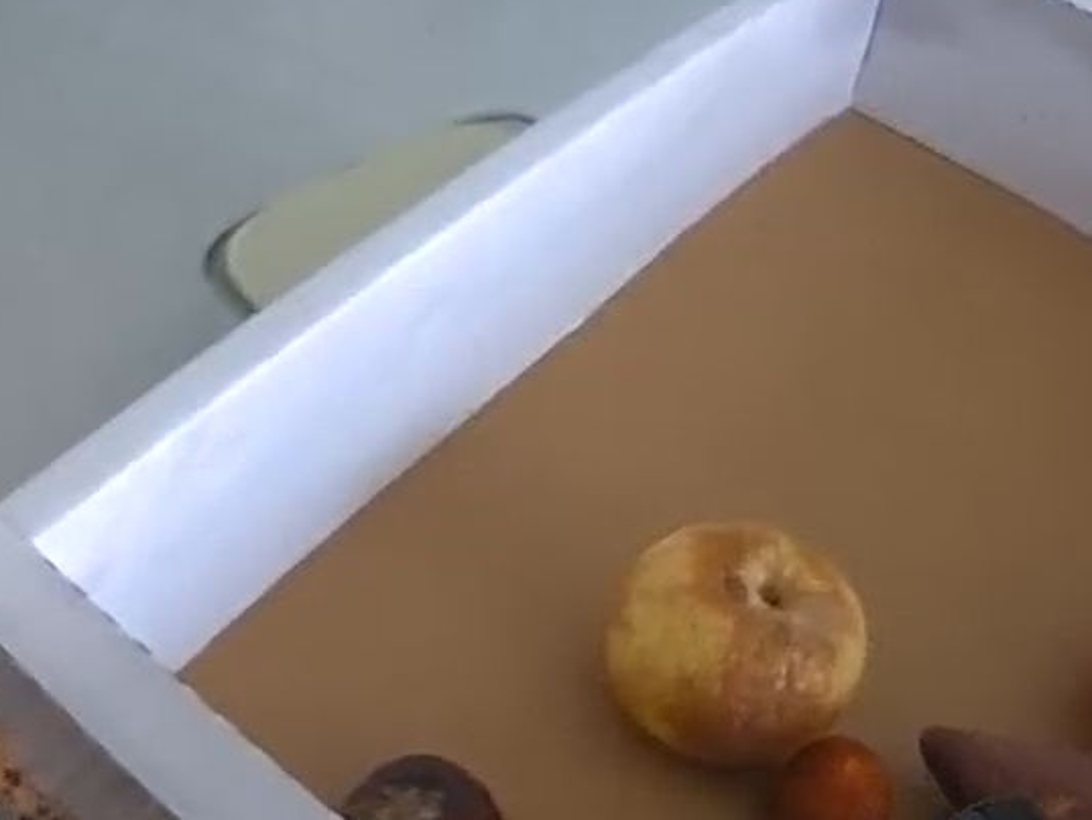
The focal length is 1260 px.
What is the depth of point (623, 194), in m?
0.40
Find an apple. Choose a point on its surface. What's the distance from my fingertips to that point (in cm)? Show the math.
Where the fingertips would meet: at (405, 770), depth ~ 13.1 cm
Apple: at (735, 633), depth ~ 29.4 cm
Forward = object depth - fingertip depth = 29.4 - 13.1 = 16.3 cm
Right of the fingertips ~ 7.9 cm
Down from the fingertips ~ 1.1 cm
Straight-line distance = sqrt(forward**2 + right**2 + down**2) = sqrt(16.3**2 + 7.9**2 + 1.1**2) = 18.1 cm
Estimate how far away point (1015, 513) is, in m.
0.39
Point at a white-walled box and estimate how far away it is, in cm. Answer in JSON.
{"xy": [147, 540], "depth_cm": 28.8}
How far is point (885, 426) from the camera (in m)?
0.41
